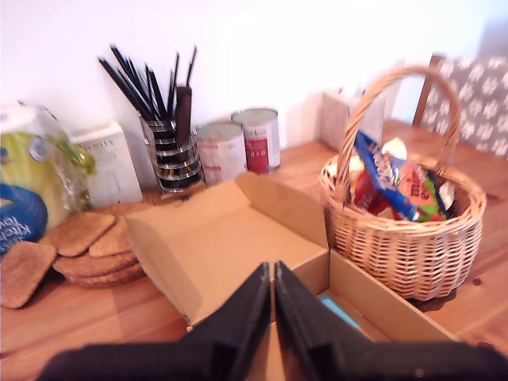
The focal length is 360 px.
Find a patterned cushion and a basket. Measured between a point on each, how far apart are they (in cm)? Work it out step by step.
Patterned cushion: pixel (479, 79), depth ≈ 76.7 cm
Basket: pixel (422, 259), depth ≈ 40.1 cm
Difference across the image ≈ 42.7 cm
Depth difference = 76.7 - 40.1 = 36.6 cm
Total distance = √(difference across the image² + depth difference²) = √(42.7² + 36.6²) = 56.2 cm
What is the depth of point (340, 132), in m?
0.814
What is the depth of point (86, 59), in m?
0.612
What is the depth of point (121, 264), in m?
0.485
